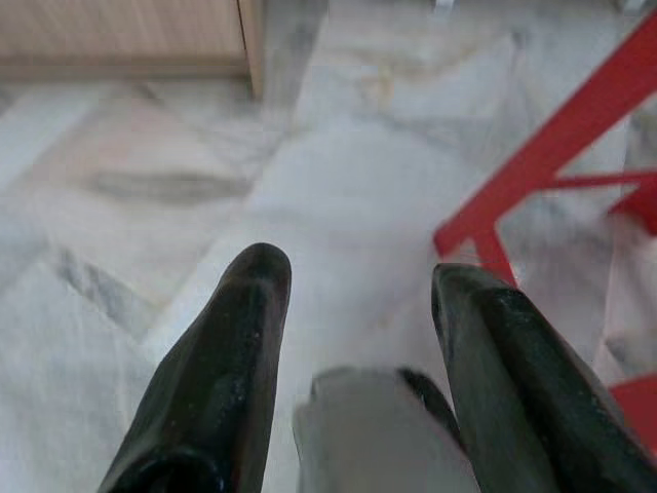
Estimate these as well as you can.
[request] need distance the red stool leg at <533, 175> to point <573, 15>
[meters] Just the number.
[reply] 0.701
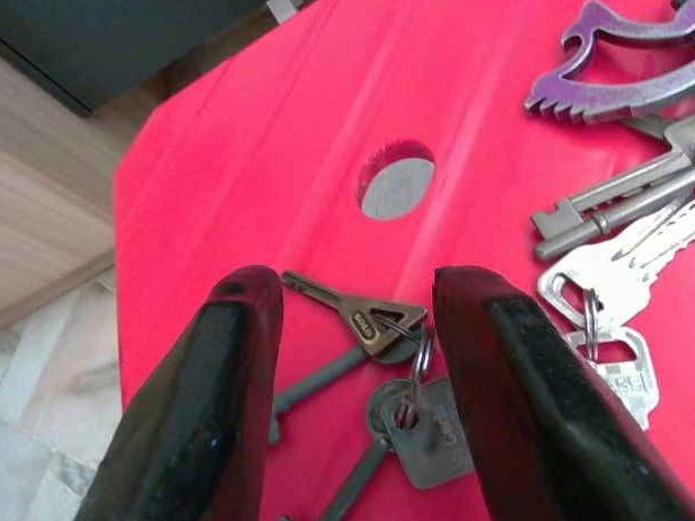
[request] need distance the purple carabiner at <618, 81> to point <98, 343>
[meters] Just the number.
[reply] 0.902
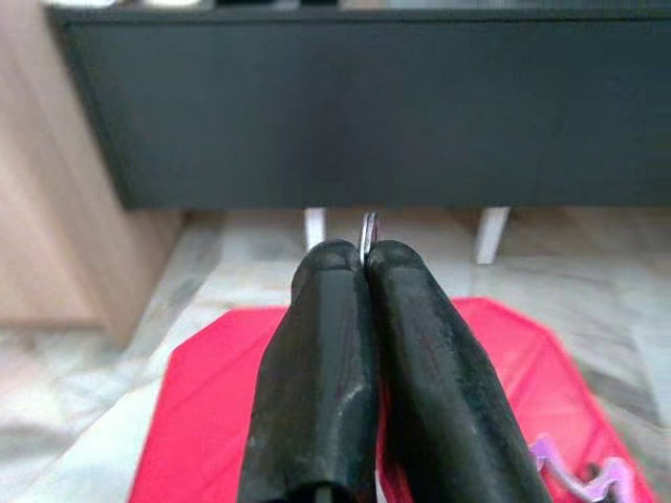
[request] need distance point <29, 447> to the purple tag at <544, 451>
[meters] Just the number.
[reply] 0.784
